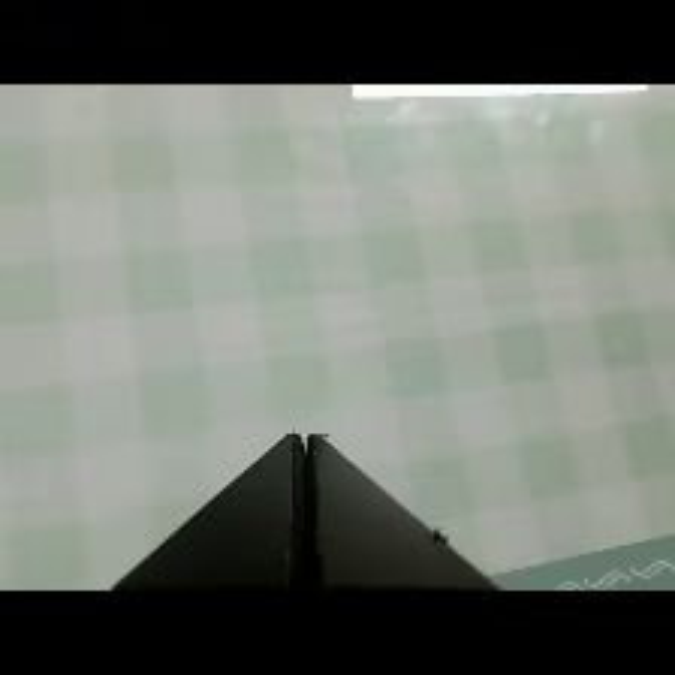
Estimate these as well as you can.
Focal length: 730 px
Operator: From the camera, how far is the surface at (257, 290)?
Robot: Around 18.0 inches
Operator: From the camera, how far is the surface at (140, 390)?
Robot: Around 16.8 inches
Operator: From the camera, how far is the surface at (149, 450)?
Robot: Around 16.5 inches
